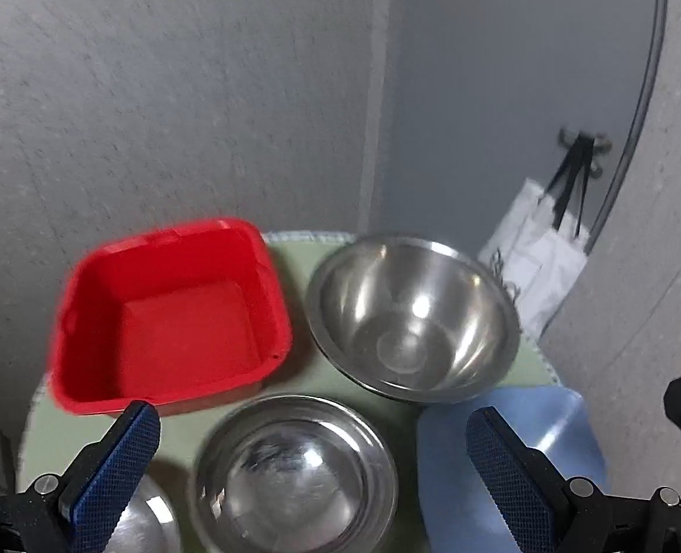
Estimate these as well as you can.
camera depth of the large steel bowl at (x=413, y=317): 0.537 meters.
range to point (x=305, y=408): 0.385 meters.
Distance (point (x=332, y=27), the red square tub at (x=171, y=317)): 0.984 meters.
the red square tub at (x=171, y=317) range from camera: 0.523 meters.
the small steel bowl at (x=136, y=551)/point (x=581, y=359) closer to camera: The small steel bowl at (x=136, y=551).
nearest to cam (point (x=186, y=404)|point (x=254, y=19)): Point (x=186, y=404).
